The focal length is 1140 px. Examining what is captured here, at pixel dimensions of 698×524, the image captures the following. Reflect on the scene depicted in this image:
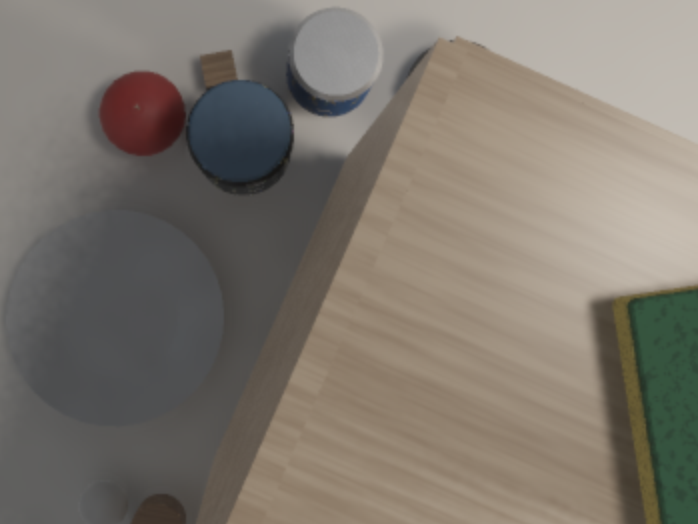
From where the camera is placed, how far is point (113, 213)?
957mm

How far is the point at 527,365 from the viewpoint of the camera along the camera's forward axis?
17.77 inches

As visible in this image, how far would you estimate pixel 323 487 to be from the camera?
44.6 centimetres

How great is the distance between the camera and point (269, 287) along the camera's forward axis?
0.985 meters

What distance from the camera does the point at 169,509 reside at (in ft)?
3.091

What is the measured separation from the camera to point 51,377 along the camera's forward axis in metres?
0.960

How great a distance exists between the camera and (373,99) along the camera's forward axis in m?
0.991

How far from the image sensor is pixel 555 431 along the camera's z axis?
1.484ft

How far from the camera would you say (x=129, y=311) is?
3.193 ft
